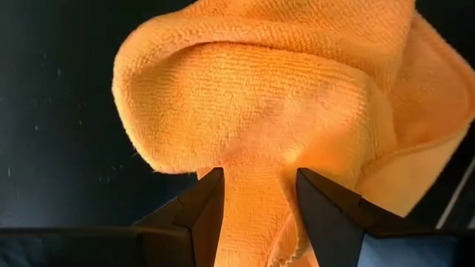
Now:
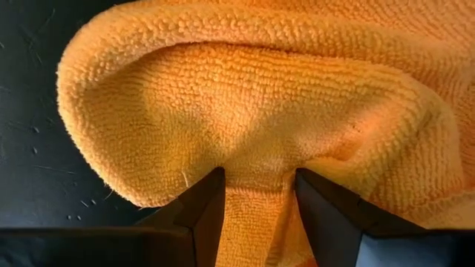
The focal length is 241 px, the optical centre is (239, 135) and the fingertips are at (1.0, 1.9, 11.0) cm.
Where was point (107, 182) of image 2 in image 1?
[134, 145]
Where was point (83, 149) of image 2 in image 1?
[123, 117]
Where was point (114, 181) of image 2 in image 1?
[139, 145]
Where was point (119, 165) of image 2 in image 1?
[144, 134]
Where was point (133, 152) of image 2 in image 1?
[156, 127]
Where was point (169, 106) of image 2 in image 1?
[190, 91]
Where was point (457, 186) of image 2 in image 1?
[391, 148]
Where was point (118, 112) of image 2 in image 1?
[152, 95]
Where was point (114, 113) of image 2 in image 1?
[149, 95]
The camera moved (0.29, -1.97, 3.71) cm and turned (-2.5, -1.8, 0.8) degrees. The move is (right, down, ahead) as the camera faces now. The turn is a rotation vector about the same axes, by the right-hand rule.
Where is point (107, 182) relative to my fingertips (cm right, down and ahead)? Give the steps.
Match in image 1: (134, 145)
Lens distortion: small
Without the rotation = (134, 145) rotated by (2.5, 1.8, -0.8) degrees = (143, 136)
Disparity in y = 136 - 182 = -46 px
Pixels from centre = 136 - 135 = 1 px
Depth = (focal length * move down - pixels from centre * move ahead) / disparity = (241 * (-1.97) - 1 * 3.71) / (-46) = (-474.77 - 3.71) / (-46) = -478.48 / (-46) = 10.4 cm
Right of the camera = (x - centre x) * depth / focal length = (107 - 239) * 10.4 / 241 = -5.7 cm
Down from the camera = (y - centre y) * depth / focal length = (182 - 135) * 10.4 / 241 = 2.0 cm
From the fingertips = (right, down, depth) - fingertips = (-5.7, 2.0, 10.4) - (1.0, 1.9, 11.0) = (-6.7, 0.1, -0.6) cm
Would closing now pinch that exact spot? no
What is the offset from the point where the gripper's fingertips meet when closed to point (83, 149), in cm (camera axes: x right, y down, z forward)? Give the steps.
Match in image 1: (123, 117)
Lens distortion: small
Without the rotation = (123, 117) rotated by (2.5, 1.8, -0.8) degrees = (131, 108)
Disparity in x = 131 - 83 = 48 px
Pixels from centre = 131 - 239 = -108 px
Depth = (focal length * move right - pixels from centre * move ahead) / disparity = (241 * 0.29 - (-108) * 3.71) / 48 = (69.89 - (-400.68)) / 48 = 470.57 / 48 = 9.8 cm
Right of the camera = (x - centre x) * depth / focal length = (83 - 239) * 9.8 / 241 = -6.3 cm
Down from the camera = (y - centre y) * depth / focal length = (149 - 135) * 9.8 / 241 = 0.6 cm
From the fingertips = (right, down, depth) - fingertips = (-6.3, 0.6, 9.8) - (1.0, 1.9, 11.0) = (-7.3, -1.3, -1.2) cm
Would closing now pinch that exact spot? no
